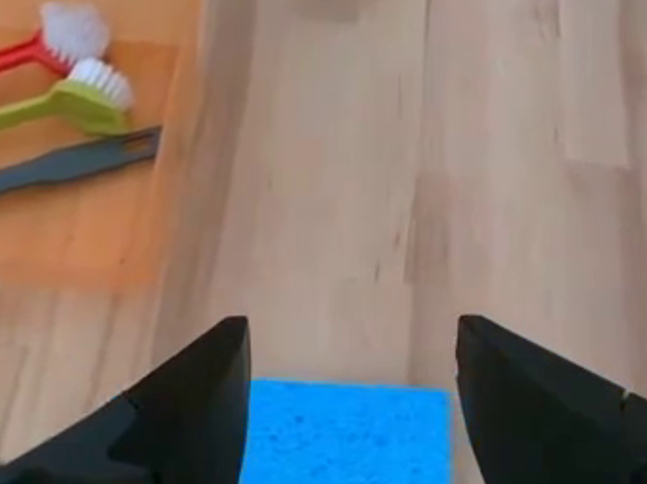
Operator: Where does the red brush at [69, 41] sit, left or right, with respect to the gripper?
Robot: I'd say left.
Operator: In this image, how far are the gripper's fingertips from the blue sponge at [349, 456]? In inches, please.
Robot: 8.5 inches, roughly.
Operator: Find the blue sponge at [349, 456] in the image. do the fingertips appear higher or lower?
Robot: In the image, the fingertips appear higher than the blue sponge at [349, 456].
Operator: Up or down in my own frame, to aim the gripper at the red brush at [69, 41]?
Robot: The gripper should go up.
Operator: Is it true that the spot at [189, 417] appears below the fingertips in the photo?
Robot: Yes.
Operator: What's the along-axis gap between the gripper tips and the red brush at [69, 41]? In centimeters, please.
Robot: 27.8 centimeters from the fingertips.
